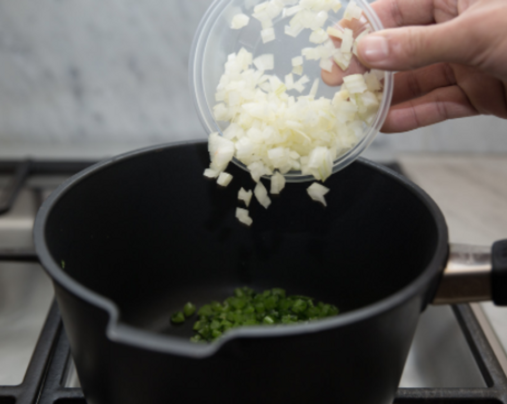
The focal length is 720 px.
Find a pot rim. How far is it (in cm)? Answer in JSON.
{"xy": [240, 332], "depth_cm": 29.9}
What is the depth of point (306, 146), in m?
0.426
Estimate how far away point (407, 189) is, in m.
0.400
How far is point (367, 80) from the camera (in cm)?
42.0
